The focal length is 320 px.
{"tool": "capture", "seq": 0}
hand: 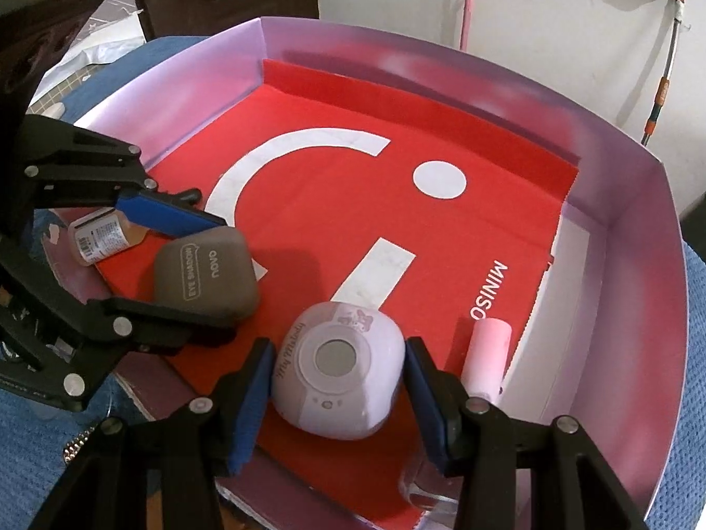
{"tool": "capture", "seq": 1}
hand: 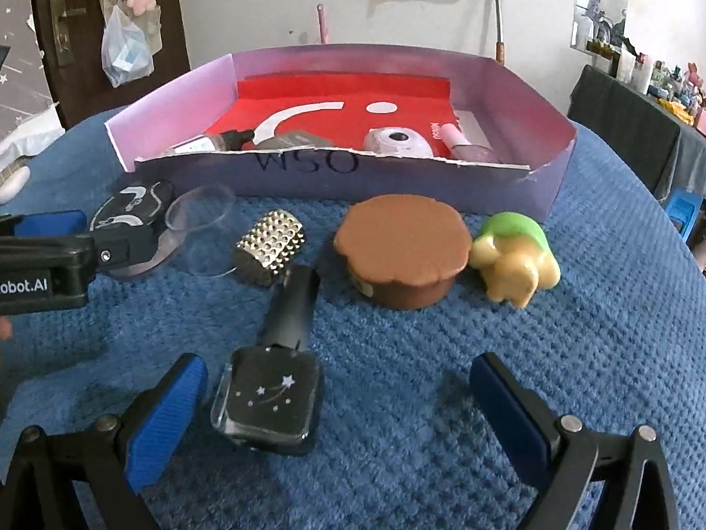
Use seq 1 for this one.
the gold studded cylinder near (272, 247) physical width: 0.9 inches
